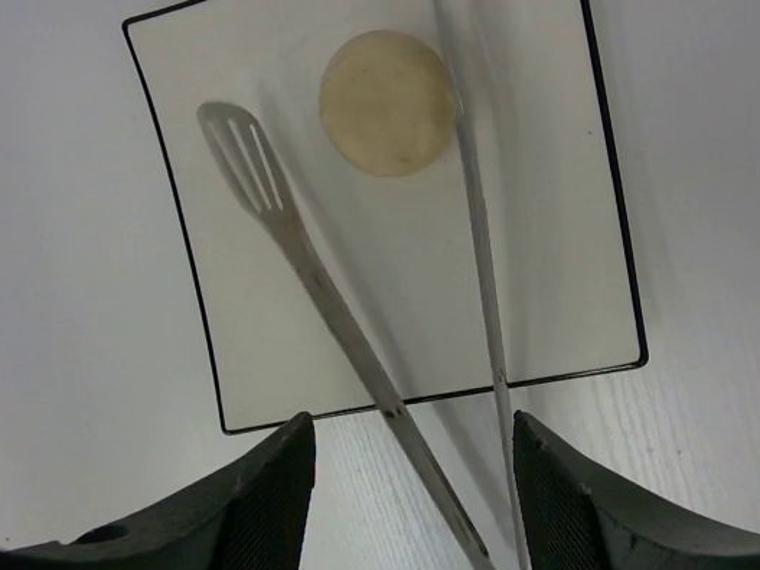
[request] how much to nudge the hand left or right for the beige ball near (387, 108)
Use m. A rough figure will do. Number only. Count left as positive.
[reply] 0.01
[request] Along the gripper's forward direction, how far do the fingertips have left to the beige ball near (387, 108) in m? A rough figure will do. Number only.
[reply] 0.15
